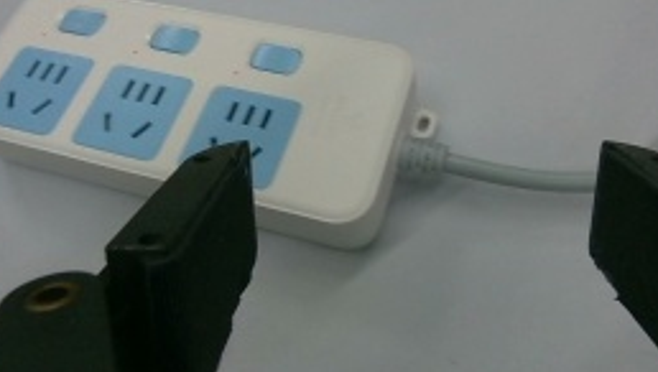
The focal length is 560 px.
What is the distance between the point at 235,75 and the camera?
201 mm

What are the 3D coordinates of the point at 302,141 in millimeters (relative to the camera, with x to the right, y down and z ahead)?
(-8, -15, 184)

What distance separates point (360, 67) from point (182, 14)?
0.077m

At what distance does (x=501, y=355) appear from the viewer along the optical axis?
0.575ft

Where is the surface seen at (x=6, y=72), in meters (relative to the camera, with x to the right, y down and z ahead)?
(-0.122, -0.044, 0.219)

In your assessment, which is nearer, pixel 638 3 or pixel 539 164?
pixel 539 164

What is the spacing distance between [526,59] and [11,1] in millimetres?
248

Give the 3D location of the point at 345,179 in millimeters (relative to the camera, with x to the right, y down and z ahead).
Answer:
(6, -2, 176)

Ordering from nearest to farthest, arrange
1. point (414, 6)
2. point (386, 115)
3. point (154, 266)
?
point (154, 266)
point (386, 115)
point (414, 6)

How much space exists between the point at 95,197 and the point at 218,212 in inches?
6.23

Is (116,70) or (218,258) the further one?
(116,70)

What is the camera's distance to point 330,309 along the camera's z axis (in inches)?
7.51

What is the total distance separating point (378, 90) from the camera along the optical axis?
18.8cm

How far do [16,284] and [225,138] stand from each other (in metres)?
0.097

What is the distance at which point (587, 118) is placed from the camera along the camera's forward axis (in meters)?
0.203

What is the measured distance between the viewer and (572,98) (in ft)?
0.681

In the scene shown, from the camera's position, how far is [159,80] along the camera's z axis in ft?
0.674

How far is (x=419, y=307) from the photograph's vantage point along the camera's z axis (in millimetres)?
186

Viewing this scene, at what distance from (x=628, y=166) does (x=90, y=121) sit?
17.8cm

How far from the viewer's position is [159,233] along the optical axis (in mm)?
75

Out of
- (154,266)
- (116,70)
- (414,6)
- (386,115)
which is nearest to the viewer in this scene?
(154,266)

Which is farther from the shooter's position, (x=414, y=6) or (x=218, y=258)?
(x=414, y=6)

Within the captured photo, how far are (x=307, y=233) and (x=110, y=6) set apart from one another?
12.4cm
